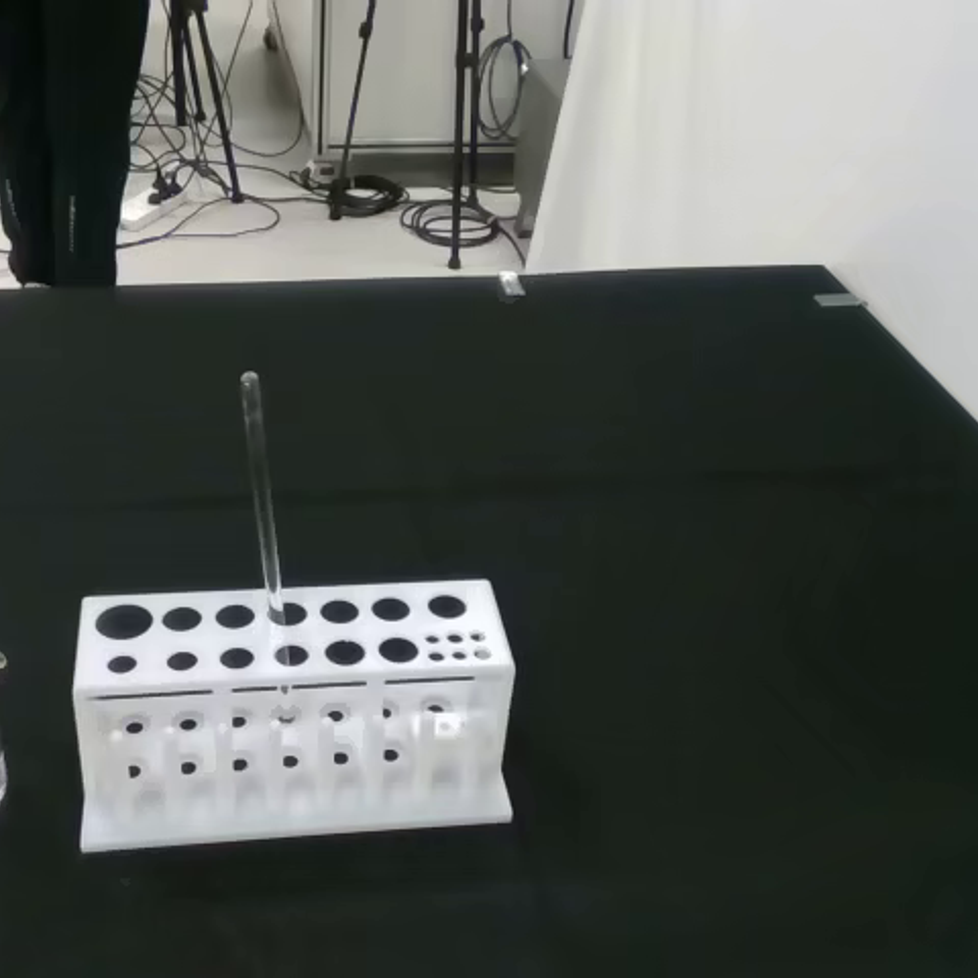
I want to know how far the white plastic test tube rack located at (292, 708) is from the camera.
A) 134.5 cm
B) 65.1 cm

B

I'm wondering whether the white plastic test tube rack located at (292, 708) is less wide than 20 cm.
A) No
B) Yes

B

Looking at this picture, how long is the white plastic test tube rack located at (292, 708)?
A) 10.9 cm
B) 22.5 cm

B

